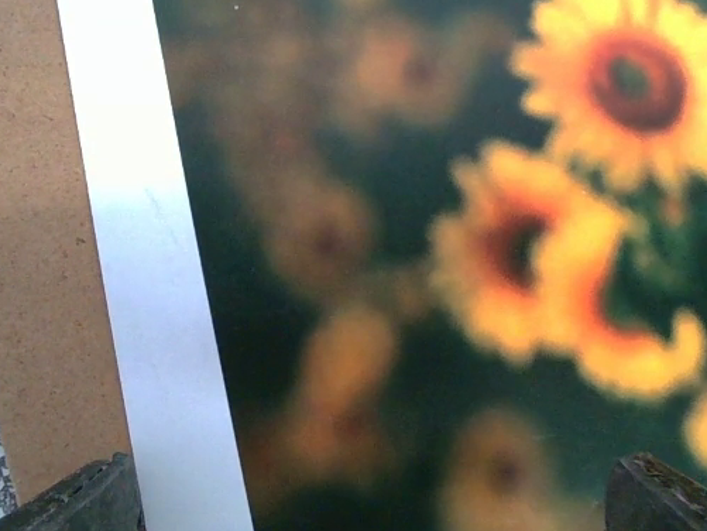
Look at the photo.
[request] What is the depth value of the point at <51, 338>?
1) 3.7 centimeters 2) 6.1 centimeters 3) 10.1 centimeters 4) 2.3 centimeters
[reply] 3
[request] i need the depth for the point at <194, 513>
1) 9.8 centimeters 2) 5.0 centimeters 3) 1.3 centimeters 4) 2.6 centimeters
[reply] 1
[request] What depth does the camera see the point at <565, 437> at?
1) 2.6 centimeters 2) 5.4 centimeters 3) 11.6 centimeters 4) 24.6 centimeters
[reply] 3
